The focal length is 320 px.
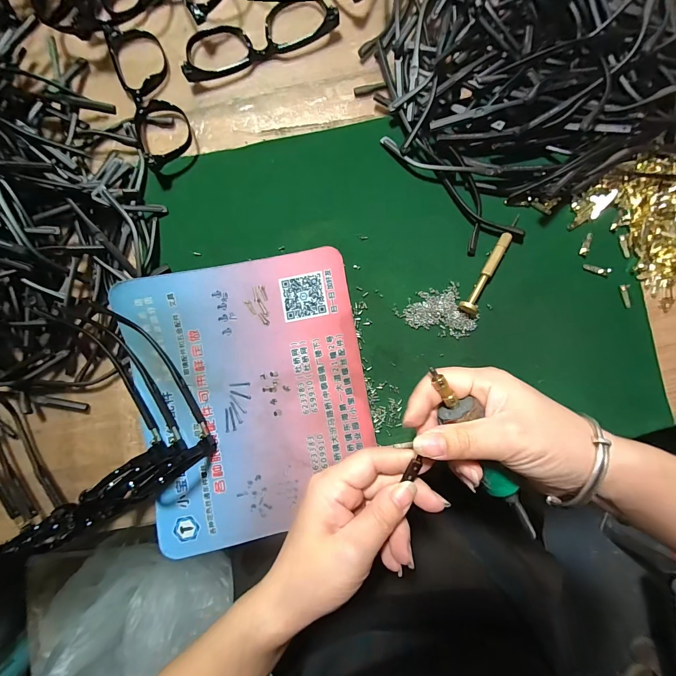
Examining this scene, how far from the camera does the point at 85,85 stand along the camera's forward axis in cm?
29.6

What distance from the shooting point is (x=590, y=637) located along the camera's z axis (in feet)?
3.712

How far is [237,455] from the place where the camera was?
0.272 metres

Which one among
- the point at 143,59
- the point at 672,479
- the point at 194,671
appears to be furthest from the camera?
the point at 143,59

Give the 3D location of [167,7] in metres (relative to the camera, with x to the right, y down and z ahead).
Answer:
(-0.157, -0.304, 0.291)

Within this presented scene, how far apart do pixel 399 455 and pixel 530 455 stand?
0.073 metres

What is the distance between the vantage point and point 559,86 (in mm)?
252

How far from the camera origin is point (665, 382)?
0.266m

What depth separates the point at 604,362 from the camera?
10.52 inches

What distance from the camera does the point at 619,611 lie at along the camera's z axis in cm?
106.7

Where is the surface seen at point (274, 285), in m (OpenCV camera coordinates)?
(-0.056, -0.046, 0.278)

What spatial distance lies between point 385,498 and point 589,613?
5.175 feet

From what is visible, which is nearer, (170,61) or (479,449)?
(479,449)

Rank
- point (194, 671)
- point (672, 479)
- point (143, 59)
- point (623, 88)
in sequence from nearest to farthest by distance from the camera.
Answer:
point (672, 479)
point (194, 671)
point (623, 88)
point (143, 59)

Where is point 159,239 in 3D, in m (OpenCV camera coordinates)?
(-0.160, -0.089, 0.283)

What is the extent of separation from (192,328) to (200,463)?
0.117 metres

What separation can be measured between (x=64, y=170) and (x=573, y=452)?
415mm

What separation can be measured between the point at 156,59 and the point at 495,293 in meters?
0.368

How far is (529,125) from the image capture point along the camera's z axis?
0.842 feet

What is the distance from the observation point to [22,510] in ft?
0.888

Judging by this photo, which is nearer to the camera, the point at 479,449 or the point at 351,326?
the point at 479,449

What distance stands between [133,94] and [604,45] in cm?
39.8

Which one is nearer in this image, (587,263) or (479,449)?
(479,449)
